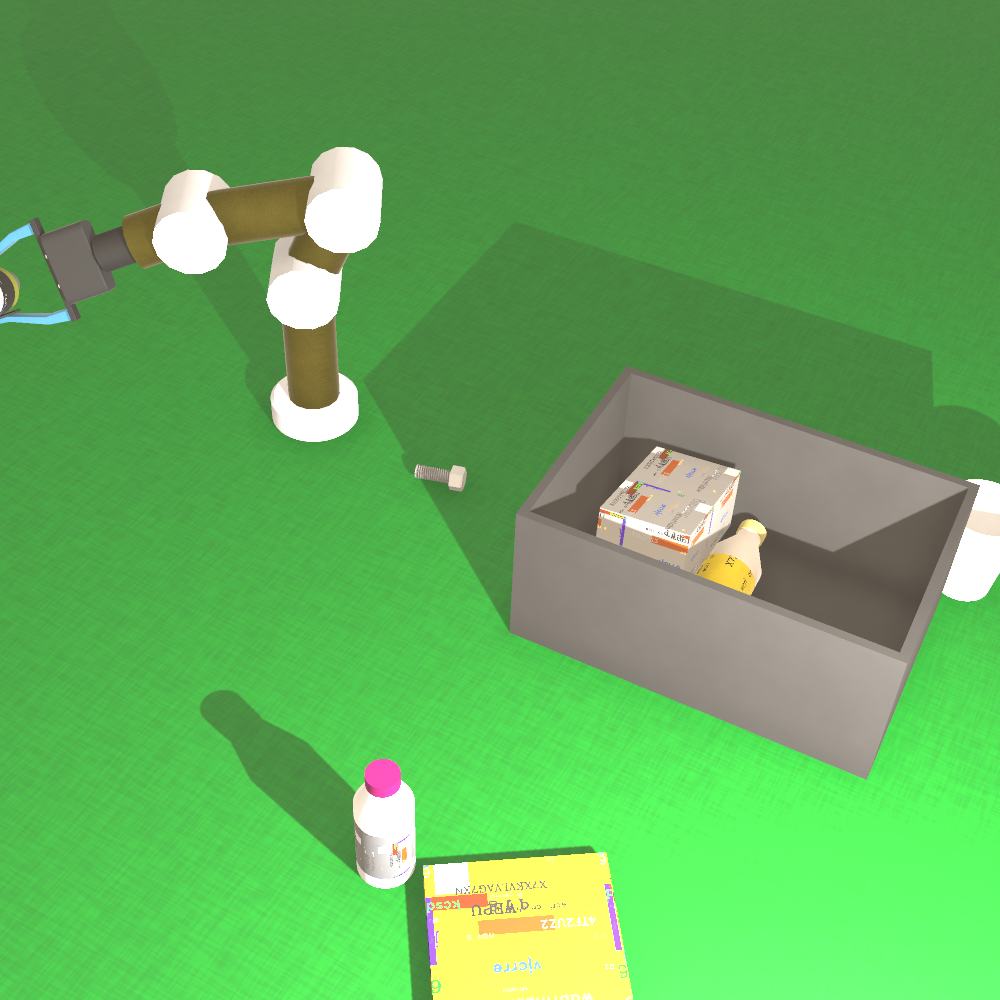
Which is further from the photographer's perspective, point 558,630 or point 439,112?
point 439,112

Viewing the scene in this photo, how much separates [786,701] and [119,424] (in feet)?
2.772

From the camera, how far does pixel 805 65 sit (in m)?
2.418

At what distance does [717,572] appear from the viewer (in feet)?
4.804

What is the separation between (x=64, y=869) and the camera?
126.4cm

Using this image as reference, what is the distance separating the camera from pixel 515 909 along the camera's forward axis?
4.022 ft

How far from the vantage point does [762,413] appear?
148.4 centimetres

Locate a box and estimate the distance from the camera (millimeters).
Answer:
(671, 508), 1430 millimeters

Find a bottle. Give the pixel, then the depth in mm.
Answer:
(384, 826), 1197 mm

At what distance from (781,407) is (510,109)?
2.603 ft

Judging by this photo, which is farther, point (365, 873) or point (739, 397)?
point (739, 397)

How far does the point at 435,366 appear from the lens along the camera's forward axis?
5.894 ft

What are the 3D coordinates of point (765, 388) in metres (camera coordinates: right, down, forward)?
(0.329, -0.138, 1.785)

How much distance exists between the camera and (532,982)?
3.865ft

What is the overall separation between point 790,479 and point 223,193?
669 mm

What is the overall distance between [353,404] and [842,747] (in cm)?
69.0

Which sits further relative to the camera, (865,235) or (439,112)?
(439,112)

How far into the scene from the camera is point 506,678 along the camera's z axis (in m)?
1.437

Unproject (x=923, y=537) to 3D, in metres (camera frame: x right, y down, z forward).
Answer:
(0.434, 0.038, 1.475)
